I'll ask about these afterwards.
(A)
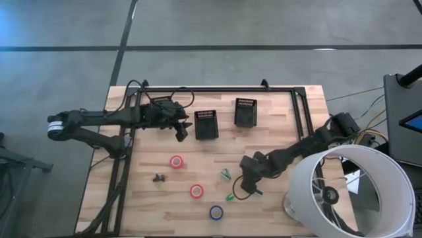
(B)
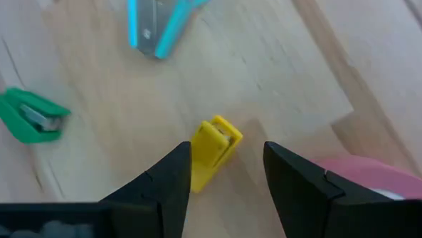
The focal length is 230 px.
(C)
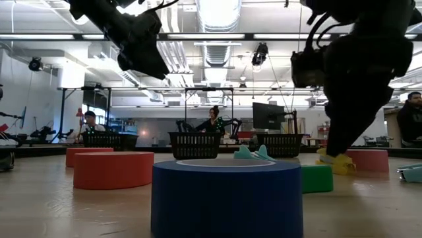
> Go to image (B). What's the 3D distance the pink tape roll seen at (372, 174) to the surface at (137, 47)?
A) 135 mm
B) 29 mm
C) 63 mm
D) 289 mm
A)
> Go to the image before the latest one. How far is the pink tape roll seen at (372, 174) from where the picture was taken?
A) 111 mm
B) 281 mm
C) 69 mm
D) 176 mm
A)
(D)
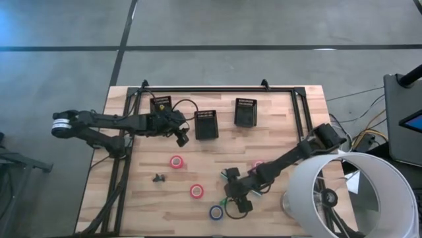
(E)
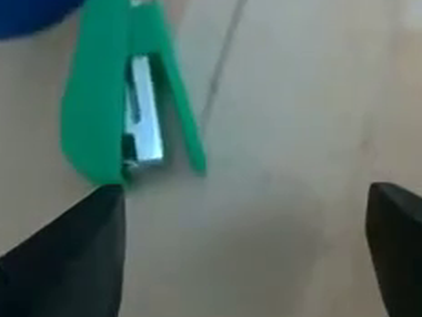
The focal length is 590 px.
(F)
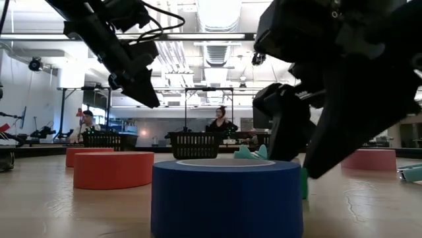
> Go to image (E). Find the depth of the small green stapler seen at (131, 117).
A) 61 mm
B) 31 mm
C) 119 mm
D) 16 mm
C)
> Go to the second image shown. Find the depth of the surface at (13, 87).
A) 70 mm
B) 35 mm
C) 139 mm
C)
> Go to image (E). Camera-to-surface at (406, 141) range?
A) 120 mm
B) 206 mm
A)
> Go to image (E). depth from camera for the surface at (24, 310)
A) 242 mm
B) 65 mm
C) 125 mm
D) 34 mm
B)
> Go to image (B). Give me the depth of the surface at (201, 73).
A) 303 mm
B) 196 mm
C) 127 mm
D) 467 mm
C)
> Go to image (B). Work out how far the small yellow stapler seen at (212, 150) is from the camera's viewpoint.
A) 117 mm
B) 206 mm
A)
